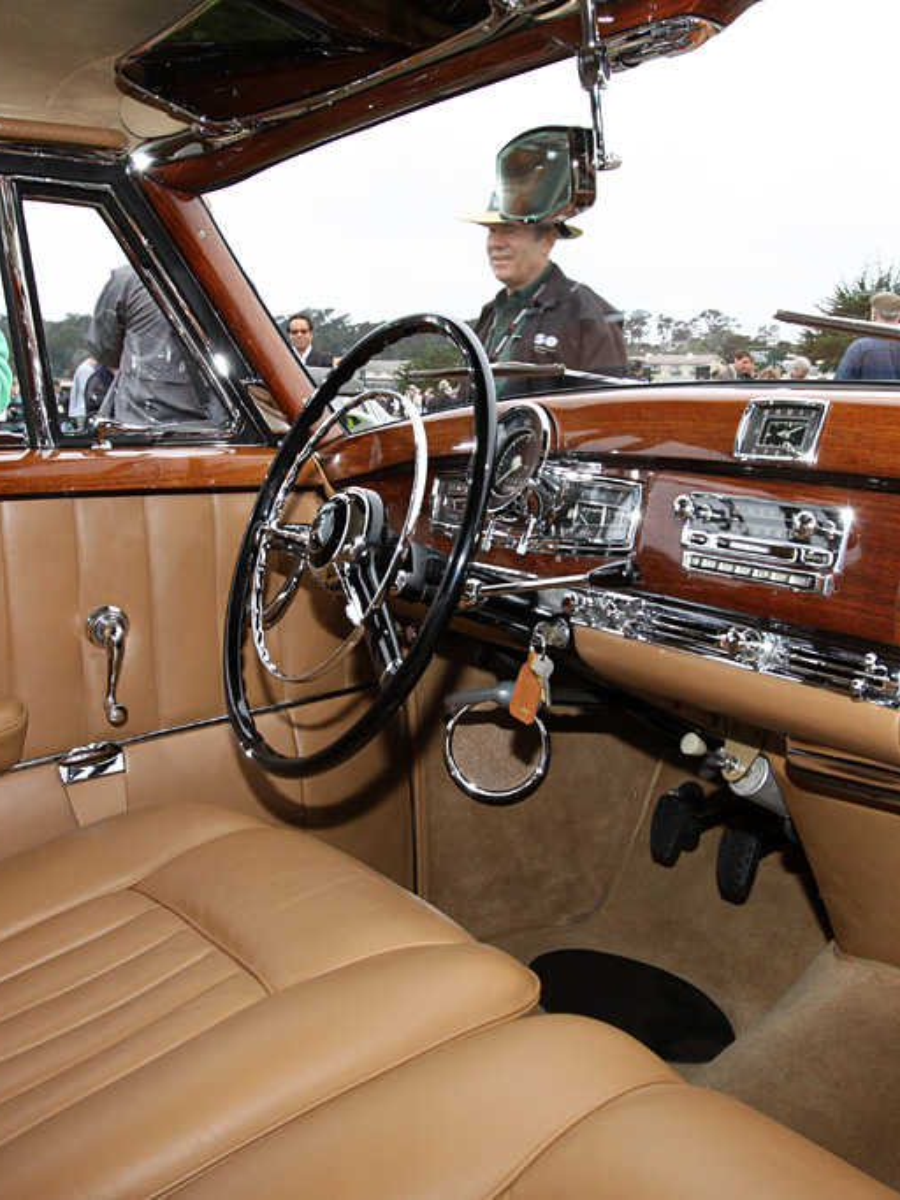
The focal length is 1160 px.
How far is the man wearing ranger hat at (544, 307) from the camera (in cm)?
197.5
